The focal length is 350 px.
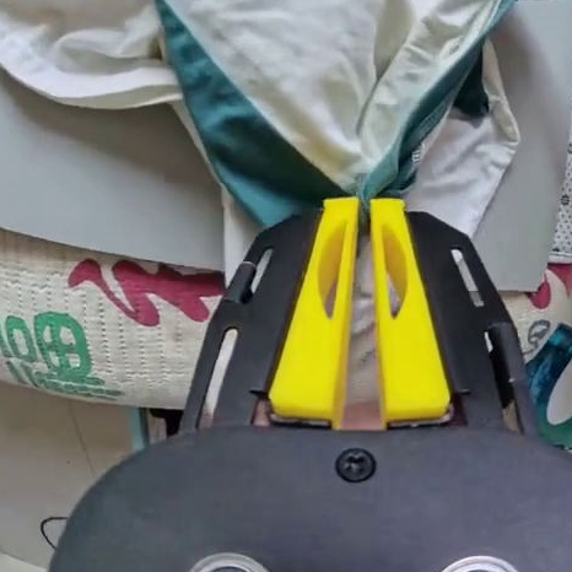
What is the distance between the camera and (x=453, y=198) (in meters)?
0.30

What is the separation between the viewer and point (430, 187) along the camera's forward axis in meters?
0.30

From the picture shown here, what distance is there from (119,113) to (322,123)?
17.4cm

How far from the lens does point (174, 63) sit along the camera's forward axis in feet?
0.69

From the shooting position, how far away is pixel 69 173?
0.865 feet

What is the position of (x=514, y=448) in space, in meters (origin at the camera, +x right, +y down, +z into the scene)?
(0.037, 0.031, 0.050)

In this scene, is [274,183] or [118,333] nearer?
[274,183]

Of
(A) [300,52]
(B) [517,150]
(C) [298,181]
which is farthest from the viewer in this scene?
(B) [517,150]

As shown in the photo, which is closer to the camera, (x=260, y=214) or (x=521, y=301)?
(x=260, y=214)

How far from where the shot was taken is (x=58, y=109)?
0.24 metres

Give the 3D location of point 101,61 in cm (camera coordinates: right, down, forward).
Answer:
(-16.8, -17.1, 23.4)

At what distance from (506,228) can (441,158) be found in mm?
122

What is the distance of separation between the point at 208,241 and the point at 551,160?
0.40m

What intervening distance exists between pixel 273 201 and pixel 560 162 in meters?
0.36

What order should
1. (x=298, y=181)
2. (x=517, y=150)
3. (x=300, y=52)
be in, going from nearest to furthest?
(x=300, y=52)
(x=298, y=181)
(x=517, y=150)

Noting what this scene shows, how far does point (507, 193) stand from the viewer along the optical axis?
1.036ft

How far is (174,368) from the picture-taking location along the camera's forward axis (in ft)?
1.17

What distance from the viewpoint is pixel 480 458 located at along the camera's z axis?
2.01 inches

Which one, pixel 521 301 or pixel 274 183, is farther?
pixel 521 301

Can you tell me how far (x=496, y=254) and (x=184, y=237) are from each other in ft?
1.05

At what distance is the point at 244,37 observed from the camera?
188mm

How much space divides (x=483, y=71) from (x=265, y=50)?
0.763 feet

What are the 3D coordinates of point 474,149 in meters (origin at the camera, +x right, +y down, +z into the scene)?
(0.186, -0.131, 0.289)
